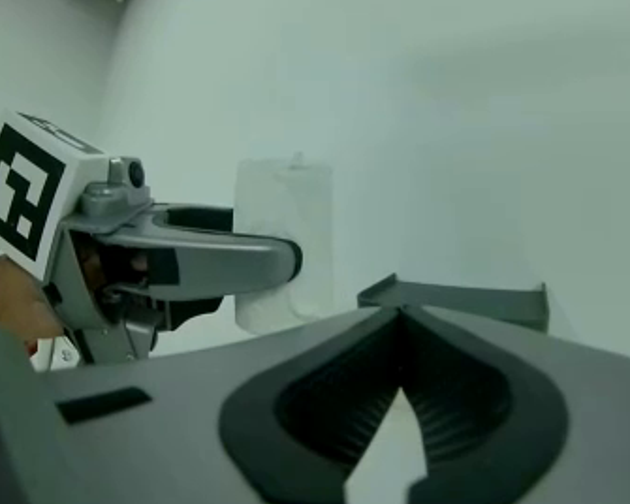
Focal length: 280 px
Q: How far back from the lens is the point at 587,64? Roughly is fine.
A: Roughly 15 cm.
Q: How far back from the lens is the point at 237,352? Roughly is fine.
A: Roughly 8 cm.
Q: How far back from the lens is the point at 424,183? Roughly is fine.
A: Roughly 29 cm.
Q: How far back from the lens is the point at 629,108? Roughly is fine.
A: Roughly 14 cm.
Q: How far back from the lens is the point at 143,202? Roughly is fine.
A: Roughly 19 cm.
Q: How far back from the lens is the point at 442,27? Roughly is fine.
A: Roughly 24 cm.
